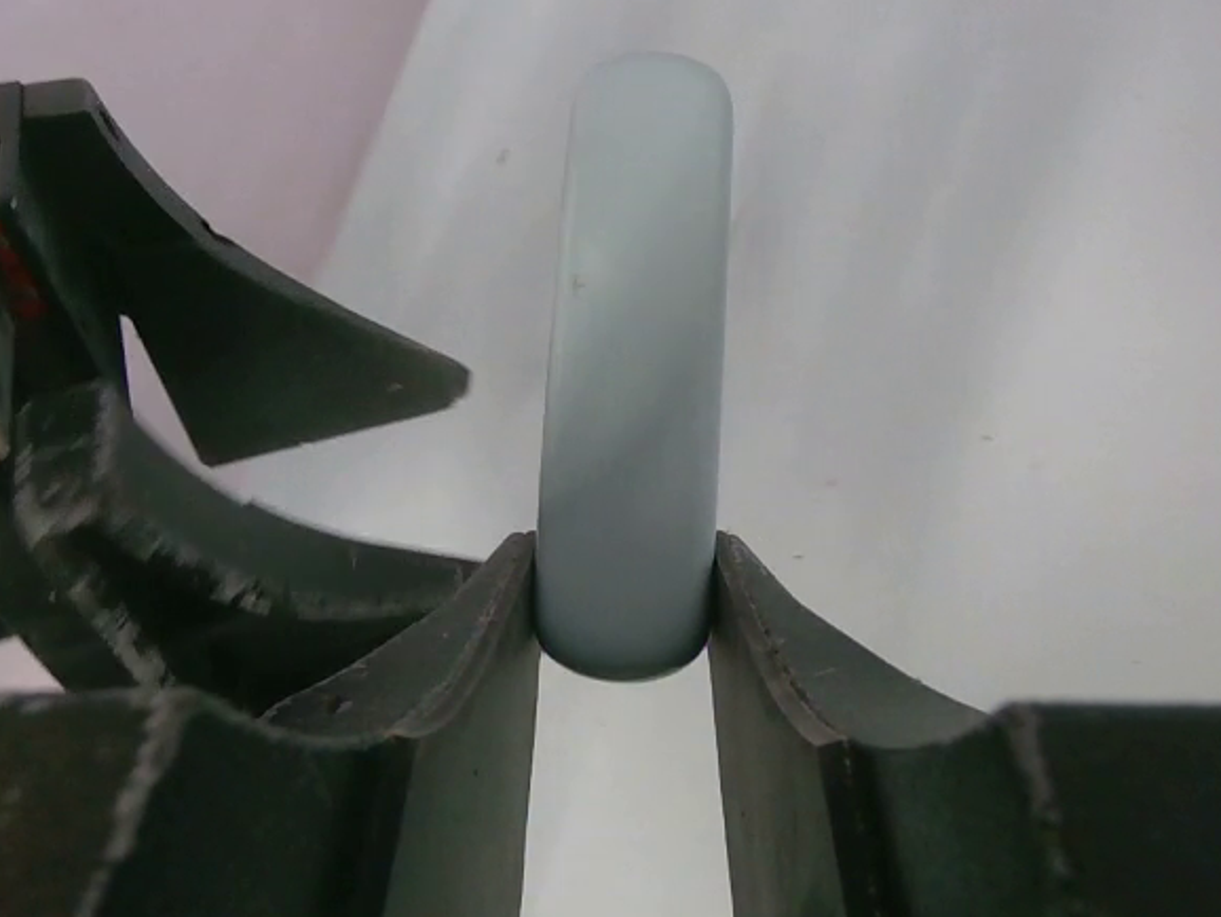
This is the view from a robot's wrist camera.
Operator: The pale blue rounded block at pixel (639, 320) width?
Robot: 2.8cm
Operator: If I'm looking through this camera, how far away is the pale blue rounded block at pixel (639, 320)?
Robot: 13.5cm
